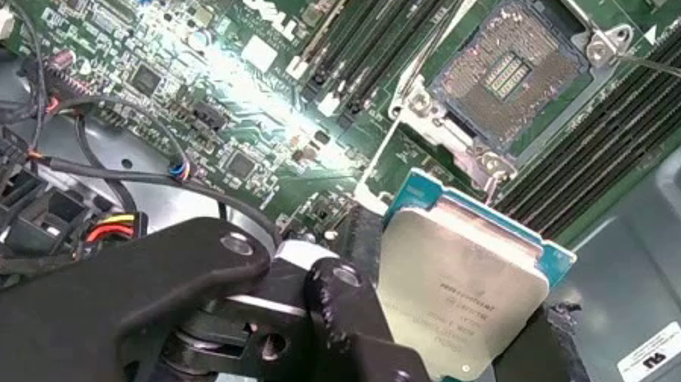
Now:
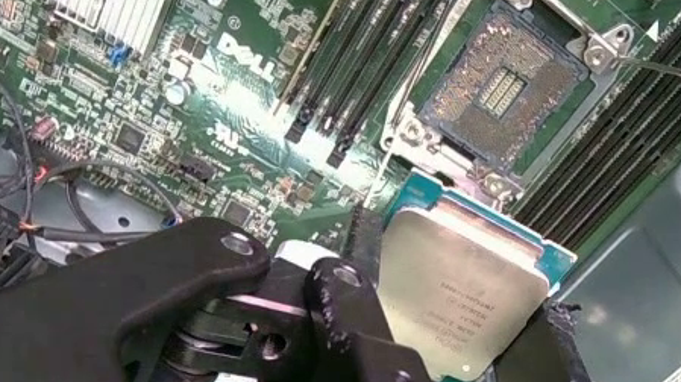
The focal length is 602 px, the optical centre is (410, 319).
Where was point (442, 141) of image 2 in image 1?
[446, 116]
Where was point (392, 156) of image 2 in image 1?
[398, 125]
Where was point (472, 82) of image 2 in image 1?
[481, 63]
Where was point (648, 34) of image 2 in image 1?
[646, 36]
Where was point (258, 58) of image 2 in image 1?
[281, 15]
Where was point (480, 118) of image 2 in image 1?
[484, 98]
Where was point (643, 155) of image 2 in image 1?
[630, 150]
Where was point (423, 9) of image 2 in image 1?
out of view
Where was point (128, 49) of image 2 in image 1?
out of view
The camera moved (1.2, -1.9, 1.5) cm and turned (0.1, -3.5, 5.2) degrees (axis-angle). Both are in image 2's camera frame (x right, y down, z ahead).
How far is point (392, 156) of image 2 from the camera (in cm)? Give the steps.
Same point in image 1: (398, 125)
Lens distortion: small
Without the rotation = (398, 125) rotated by (-0.1, 3.5, -5.2) degrees = (417, 126)
Parallax in y = 126 - 156 = -30 px
Pixels from centre = 126 - 319 = -193 px
Depth = (focal length * move down - pixels from centre * move ahead) / parallax = (602 * (-1.9) - (-193) * 1.5) / (-30) = (-1143.8 - (-289.5)) / (-30) = -854.3 / (-30) = 28.5 cm
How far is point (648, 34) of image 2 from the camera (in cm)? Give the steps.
Same point in image 1: (646, 36)
Lens distortion: small
Without the rotation = (646, 36) rotated by (-0.1, 3.5, -5.2) degrees = (662, 8)
Parallax in y = 8 - 34 = -26 px
Pixels from centre = 8 - 319 = -311 px
Depth = (focal length * move down - pixels from centre * move ahead) / parallax = (602 * (-1.9) - (-311) * 1.5) / (-26) = (-1143.8 - (-466.5)) / (-26) = -677.3 / (-26) = 26.0 cm
